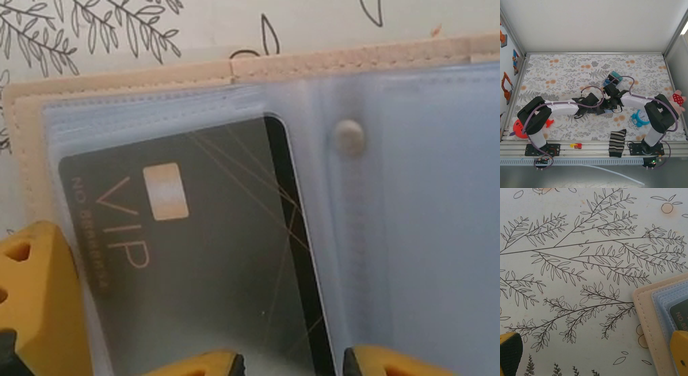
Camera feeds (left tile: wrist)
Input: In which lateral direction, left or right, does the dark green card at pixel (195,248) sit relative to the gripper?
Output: left
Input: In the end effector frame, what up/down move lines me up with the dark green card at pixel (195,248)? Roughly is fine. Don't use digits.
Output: one centimetre up
